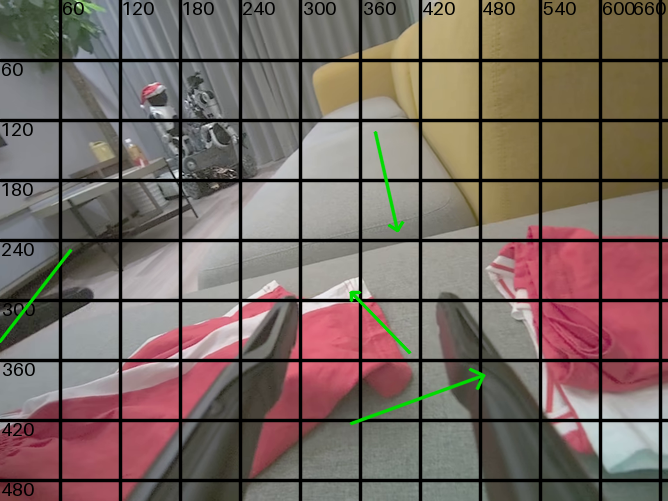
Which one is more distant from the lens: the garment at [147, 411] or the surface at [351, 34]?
the surface at [351, 34]

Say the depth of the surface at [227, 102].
about 3.71 meters

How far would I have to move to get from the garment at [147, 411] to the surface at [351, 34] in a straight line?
about 3.81 meters

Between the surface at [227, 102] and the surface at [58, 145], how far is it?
about 1.52 meters

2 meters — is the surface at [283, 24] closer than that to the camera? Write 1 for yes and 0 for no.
0

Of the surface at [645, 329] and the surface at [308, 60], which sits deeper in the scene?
the surface at [308, 60]

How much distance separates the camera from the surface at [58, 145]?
about 2.91 meters

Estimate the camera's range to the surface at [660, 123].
about 0.43 meters

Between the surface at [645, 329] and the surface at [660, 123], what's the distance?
about 0.43 meters

